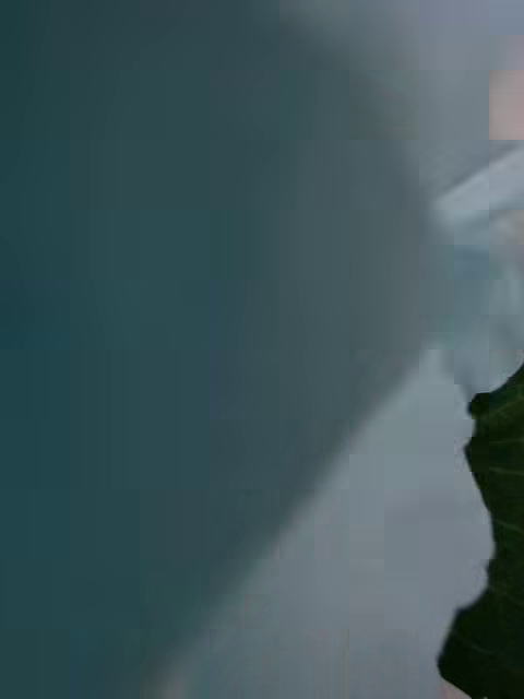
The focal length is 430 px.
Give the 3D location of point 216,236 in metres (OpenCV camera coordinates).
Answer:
(-0.008, -0.025, 0.092)

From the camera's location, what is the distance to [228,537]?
0.290 ft

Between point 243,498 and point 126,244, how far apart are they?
0.258 feet

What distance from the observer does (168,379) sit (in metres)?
0.088

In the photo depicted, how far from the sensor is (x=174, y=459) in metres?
0.088

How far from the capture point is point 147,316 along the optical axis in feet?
0.291

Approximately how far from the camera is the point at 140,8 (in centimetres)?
11.9

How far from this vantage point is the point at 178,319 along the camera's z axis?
0.090 meters

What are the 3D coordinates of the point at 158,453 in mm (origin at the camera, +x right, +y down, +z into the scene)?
(-20, 21, 87)

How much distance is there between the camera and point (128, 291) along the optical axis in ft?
0.288

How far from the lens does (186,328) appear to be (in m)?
0.090

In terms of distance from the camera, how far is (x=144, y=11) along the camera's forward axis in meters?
0.119

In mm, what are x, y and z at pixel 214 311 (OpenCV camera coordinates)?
(-9, -8, 91)

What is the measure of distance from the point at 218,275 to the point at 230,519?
0.051m

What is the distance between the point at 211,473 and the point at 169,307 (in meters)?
0.036

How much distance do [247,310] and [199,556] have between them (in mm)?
52
